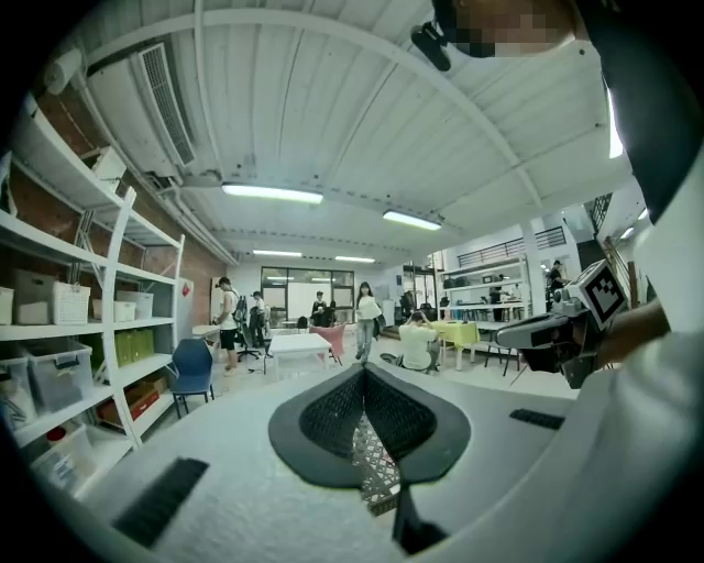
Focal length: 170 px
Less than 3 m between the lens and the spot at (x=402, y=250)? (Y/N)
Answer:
N
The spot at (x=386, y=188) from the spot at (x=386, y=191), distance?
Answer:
approx. 0.08 m
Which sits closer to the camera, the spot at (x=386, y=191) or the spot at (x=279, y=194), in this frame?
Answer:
the spot at (x=279, y=194)
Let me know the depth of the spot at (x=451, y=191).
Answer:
approx. 2.24 m
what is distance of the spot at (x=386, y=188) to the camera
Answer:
approx. 2.27 m
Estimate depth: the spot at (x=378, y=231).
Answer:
approx. 3.73 m
